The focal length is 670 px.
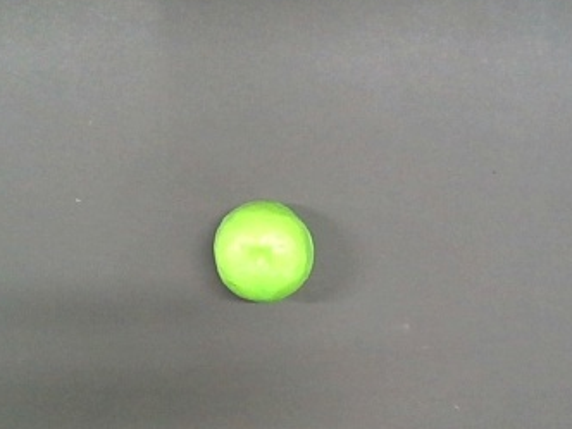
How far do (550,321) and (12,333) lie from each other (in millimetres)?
463

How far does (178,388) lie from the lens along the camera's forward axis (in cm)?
57.9

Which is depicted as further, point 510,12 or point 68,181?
point 68,181

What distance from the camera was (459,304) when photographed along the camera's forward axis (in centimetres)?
55.6

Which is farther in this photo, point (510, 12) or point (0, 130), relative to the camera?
point (0, 130)

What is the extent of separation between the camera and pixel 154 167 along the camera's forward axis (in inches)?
21.76

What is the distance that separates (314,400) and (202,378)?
0.329ft

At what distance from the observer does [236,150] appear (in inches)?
21.54

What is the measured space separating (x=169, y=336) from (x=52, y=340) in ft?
0.337

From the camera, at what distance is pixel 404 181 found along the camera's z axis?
54.4 cm

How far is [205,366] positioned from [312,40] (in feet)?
0.934

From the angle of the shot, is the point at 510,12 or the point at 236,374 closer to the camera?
the point at 510,12

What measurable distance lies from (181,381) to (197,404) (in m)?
0.025

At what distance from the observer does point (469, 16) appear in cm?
52.3

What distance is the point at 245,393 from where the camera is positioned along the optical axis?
57.7 cm

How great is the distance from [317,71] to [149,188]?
166 millimetres

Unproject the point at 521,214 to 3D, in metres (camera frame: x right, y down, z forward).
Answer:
(0.193, 0.000, 0.542)

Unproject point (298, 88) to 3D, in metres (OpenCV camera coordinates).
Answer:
(0.011, -0.098, 0.538)

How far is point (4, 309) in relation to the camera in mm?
577

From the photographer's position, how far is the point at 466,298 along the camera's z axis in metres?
0.555

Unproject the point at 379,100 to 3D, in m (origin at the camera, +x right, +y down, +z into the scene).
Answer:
(0.075, -0.089, 0.536)
